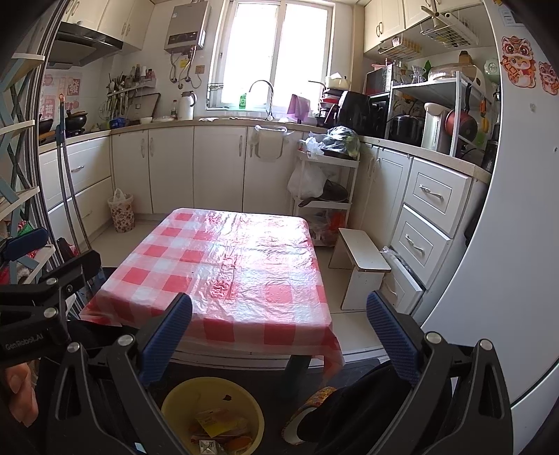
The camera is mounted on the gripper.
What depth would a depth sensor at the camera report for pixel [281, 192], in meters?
Approx. 1.460 m
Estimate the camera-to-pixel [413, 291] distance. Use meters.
Approx. 0.699 m
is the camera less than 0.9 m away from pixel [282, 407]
Yep
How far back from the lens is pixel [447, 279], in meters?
Approx. 0.628 m
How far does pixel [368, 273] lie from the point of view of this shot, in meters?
Approx. 0.873 m
